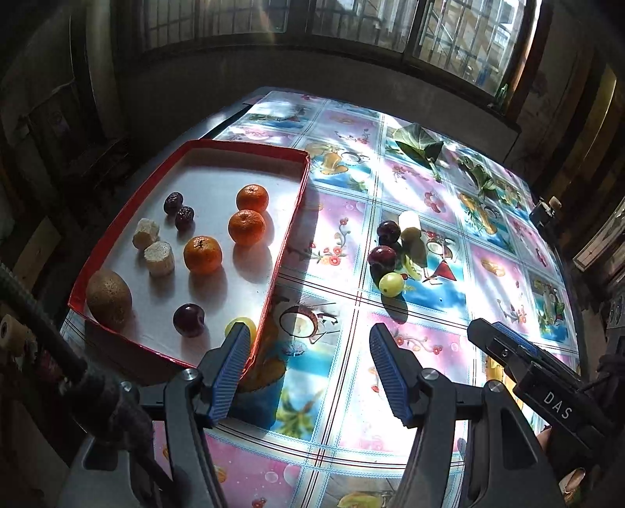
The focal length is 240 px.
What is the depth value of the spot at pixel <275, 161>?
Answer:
32.1 centimeters
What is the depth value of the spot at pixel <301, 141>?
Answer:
38.5 centimeters
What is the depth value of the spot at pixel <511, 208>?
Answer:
39.4 centimeters
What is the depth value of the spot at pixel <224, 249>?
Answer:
23.5 centimeters
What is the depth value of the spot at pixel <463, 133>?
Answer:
102.2 centimeters
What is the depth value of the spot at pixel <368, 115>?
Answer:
47.3 centimeters
